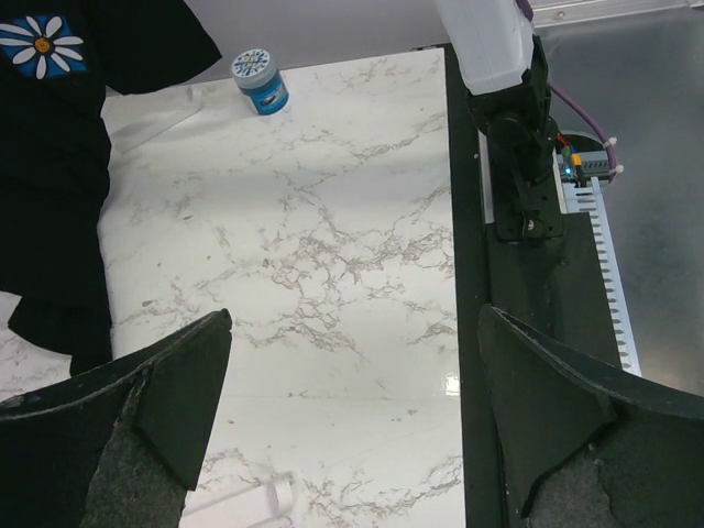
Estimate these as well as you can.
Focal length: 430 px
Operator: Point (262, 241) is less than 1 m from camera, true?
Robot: Yes
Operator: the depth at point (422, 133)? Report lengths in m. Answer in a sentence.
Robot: The camera is separated from point (422, 133) by 0.579 m.
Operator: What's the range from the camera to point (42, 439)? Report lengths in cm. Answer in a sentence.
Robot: Point (42, 439) lies at roughly 6.1 cm from the camera.
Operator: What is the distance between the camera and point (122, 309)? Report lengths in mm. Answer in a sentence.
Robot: In this image, the depth of point (122, 309) is roughly 551 mm.
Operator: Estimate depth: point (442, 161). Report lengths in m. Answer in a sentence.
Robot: The camera sees point (442, 161) at a depth of 0.552 m.
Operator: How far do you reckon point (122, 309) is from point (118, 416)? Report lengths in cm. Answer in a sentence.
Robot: The 3D distance between point (122, 309) and point (118, 416) comes to 53.7 cm.
